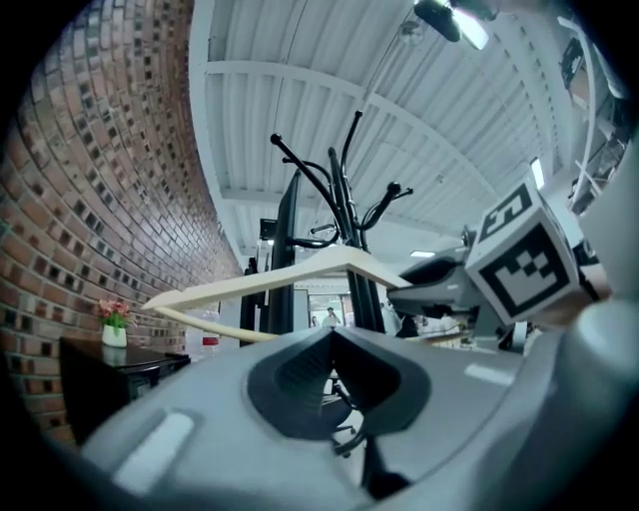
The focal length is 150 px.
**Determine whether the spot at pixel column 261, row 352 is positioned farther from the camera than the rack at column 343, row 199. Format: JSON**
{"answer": false}

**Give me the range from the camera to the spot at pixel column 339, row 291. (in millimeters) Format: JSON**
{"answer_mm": 4740}

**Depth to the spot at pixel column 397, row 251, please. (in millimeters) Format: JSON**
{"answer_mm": 3792}

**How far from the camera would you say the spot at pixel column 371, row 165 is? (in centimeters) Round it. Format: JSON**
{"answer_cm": 162}

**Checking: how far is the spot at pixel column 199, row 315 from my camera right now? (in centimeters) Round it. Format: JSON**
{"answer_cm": 81}

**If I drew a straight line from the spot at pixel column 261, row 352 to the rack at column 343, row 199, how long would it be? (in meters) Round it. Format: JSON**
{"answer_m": 0.32}

